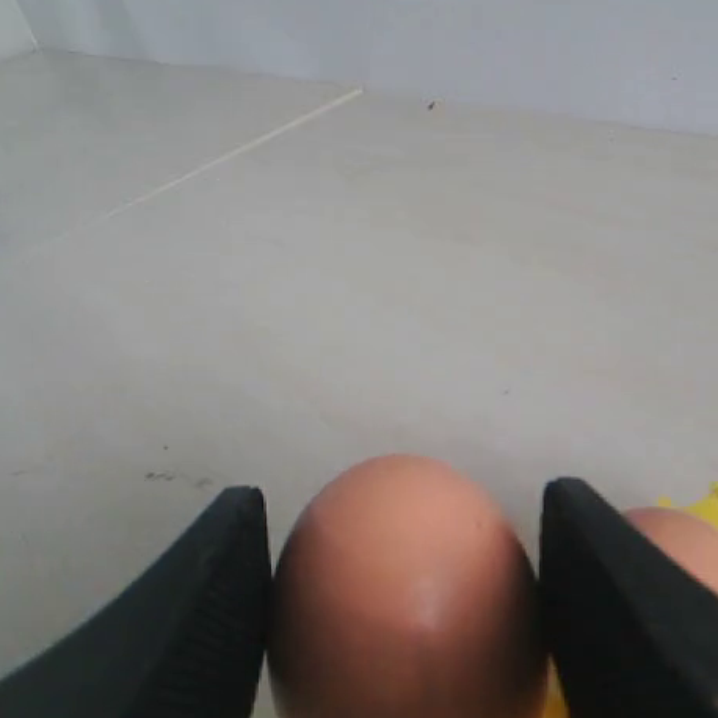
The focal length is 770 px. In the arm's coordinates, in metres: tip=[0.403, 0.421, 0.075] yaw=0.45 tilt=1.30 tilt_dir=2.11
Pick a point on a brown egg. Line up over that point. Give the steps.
Brown egg: at (409, 588)
Spot straight below the gripper: (402, 540)
Offset right in the image ≈ 0.003 m
Offset up in the image ≈ -0.015 m
Image right, in the arm's axes = (cos(yaw), sin(yaw)) = (cos(0.45), sin(0.45)) = (0.900, 0.435)
Image up, in the arm's axes = (-sin(yaw), cos(yaw)) = (-0.435, 0.900)
Move = offset right × image right + offset up × image up = 0.003 × (0.900, 0.435) + (-0.015) × (-0.435, 0.900) = (0.009, -0.012) m
New position = tip + move = (0.403, 0.421) + (0.009, -0.012) = (0.412, 0.409) m
Distance to move = √(0.009² + (-0.012)²) = 0.015 m
Already lined up (within 0.02 m)? 0.015 < 0.02, so yes
